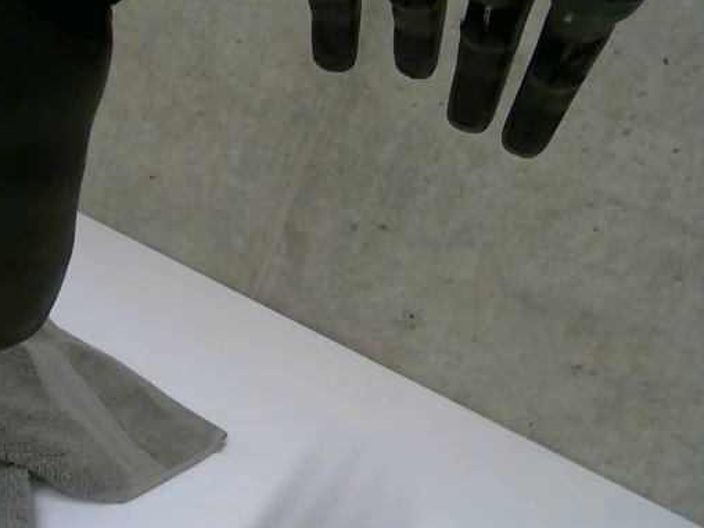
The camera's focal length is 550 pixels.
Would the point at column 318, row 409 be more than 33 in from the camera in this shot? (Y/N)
N

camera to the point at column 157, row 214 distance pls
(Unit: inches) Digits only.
31

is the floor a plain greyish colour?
yes, the floor is greyish with a few small dark specks.

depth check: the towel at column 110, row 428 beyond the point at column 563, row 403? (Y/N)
N

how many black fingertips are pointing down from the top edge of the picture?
there are four of them.

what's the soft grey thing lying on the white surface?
a towel

